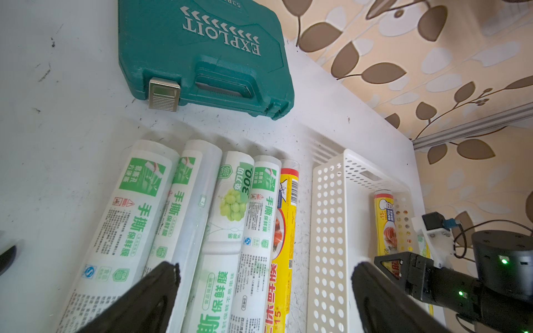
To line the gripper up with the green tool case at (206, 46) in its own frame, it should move 7.9 cm left and 10.9 cm up.
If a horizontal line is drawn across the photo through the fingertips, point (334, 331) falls below it.
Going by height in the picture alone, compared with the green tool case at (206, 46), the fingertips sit lower.
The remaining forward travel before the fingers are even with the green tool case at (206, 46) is 22.5 cm.
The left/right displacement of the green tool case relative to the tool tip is 7.9 cm left.
